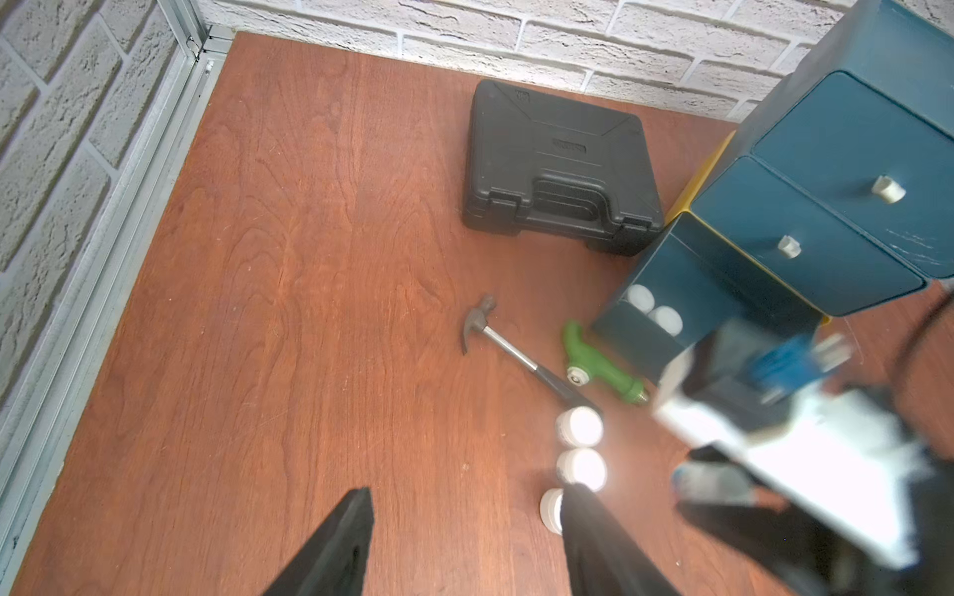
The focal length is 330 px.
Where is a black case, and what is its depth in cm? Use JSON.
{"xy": [558, 160], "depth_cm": 38.8}
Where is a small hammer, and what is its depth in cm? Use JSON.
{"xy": [475, 321], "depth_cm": 34.9}
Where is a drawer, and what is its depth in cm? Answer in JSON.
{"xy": [846, 276], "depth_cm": 30.8}
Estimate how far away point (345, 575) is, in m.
0.07
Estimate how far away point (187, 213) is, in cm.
35.9
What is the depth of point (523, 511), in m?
0.30
